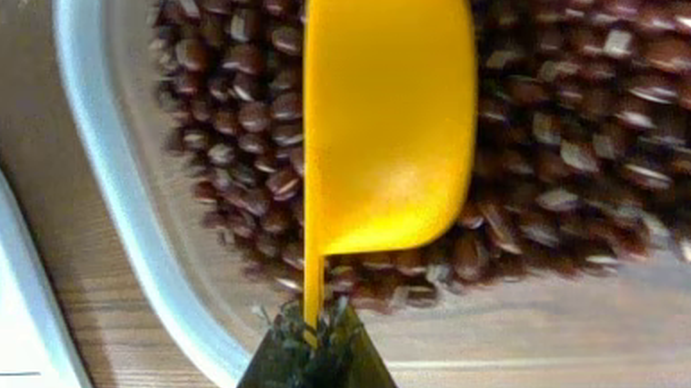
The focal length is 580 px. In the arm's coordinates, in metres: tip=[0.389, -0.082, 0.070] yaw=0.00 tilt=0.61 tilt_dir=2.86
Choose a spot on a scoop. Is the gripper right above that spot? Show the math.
Scoop: pixel (389, 42)
Spot straight below the gripper: (412, 256)
Offset right in the image ≈ 0.000 m
Offset up in the image ≈ 0.046 m
Image right, in the arm's axes = (cos(yaw), sin(yaw)) = (cos(0.00), sin(0.00)) = (1.000, 0.000)
Image up, in the arm's axes = (-sin(yaw), cos(yaw)) = (0.000, 1.000)
Move = offset right · image right + offset up · image up = 0.000 · (1.000, 0.000) + 0.046 · (0.000, 1.000) = (0.000, 0.046) m
Target = tip + move = (0.389, -0.082) + (0.000, 0.046) = (0.389, -0.036) m
Distance to move = √(0.000² + 0.046²) = 0.046 m
Lined up (within 0.02 m)? 0.046 ≥ 0.02, so no
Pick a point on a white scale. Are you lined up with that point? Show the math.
White scale: pixel (11, 369)
Spot straight below the gripper: (412, 256)
Offset right in the image ≈ -0.248 m
Offset up in the image ≈ -0.158 m
Image right, in the arm's axes = (cos(yaw), sin(yaw)) = (cos(0.00), sin(0.00)) = (1.000, 0.000)
Image up, in the arm's axes = (-sin(yaw), cos(yaw)) = (0.000, 1.000)
Move = offset right · image right + offset up · image up = -0.248 · (1.000, 0.000) + (-0.158) · (0.000, 1.000) = (-0.248, -0.158) m
Target = tip + move = (0.389, -0.082) + (-0.248, -0.158) = (0.141, -0.240) m
Distance to move = √((-0.248)² + (-0.158)²) = 0.294 m
Lined up (within 0.02 m)? 0.294 ≥ 0.02, so no
